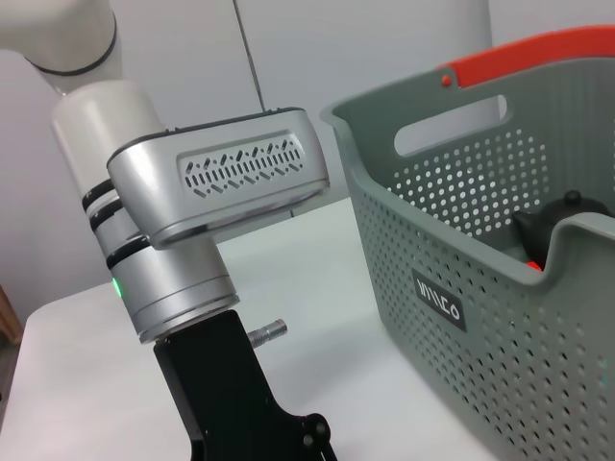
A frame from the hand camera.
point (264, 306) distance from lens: 583 millimeters.
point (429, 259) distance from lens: 332 millimeters.
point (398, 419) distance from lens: 402 millimeters.
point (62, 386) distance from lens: 540 millimeters.
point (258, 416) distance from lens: 304 millimeters.
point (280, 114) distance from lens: 295 millimeters.
